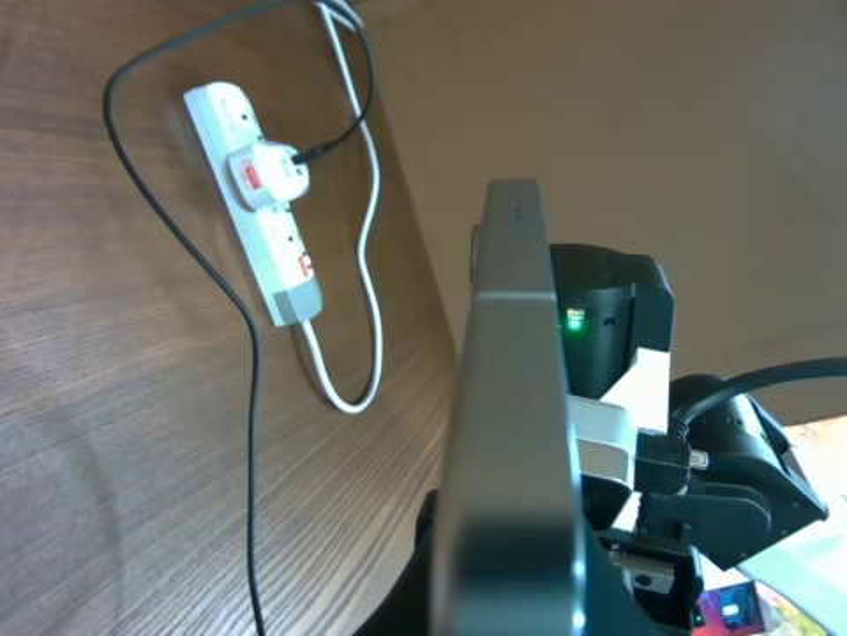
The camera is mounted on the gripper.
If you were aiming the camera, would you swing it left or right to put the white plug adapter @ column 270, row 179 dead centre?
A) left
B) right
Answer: A)
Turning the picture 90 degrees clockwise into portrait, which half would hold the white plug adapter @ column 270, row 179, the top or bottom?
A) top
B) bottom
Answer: A)
